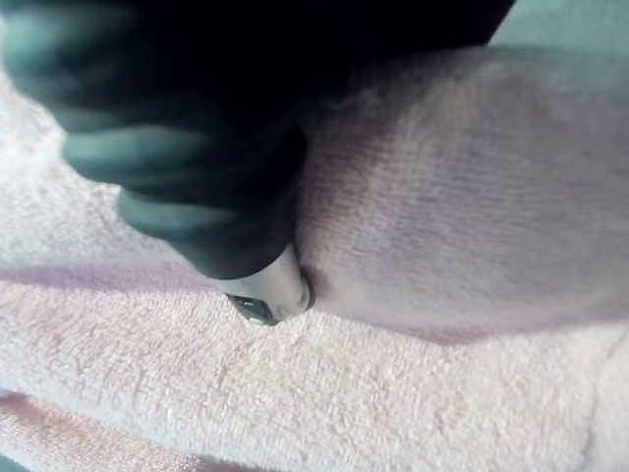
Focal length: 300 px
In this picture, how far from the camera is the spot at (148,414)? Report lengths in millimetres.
99 millimetres

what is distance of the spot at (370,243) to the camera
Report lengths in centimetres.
8.3 centimetres

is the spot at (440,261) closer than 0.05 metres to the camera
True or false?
false

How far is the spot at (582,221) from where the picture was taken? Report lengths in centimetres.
8.2 centimetres

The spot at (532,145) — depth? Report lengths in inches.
3.0 inches

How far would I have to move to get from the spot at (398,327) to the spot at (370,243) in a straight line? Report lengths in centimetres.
3.7 centimetres

